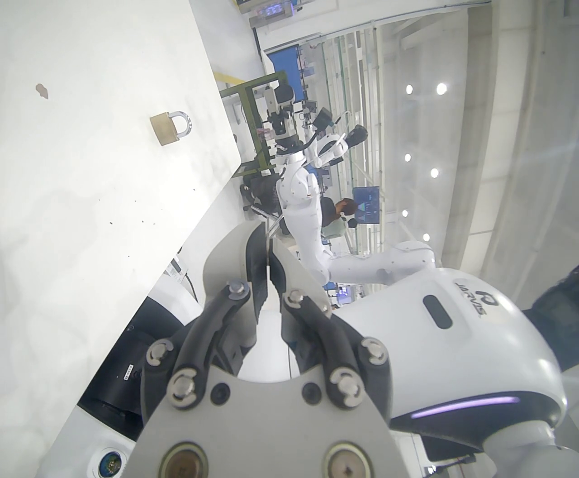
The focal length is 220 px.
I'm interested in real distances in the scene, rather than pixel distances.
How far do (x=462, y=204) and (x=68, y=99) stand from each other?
538.2 cm

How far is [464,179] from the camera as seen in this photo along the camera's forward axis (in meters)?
3.80

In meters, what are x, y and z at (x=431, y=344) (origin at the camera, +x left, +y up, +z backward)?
(-0.243, -0.159, -0.321)

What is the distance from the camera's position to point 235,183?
248.3cm

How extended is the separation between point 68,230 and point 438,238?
6.01 m

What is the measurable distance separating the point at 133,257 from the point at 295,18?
18.627ft

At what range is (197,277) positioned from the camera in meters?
1.45

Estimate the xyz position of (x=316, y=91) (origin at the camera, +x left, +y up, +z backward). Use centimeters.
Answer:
(-96.2, 335.7, -473.2)

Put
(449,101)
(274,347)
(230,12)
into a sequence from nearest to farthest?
(274,347) < (230,12) < (449,101)

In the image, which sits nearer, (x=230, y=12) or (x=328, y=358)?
(x=328, y=358)

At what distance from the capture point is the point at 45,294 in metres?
0.17

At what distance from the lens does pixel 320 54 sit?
14.257ft

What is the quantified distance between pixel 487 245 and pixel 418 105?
306.3 centimetres

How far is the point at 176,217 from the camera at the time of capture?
0.37 meters

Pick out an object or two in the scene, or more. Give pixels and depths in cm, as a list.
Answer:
- lock (168, 129): 34.4 cm

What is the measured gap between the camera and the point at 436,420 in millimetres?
290

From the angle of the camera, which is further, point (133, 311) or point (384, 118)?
point (384, 118)

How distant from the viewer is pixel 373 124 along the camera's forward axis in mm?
4643
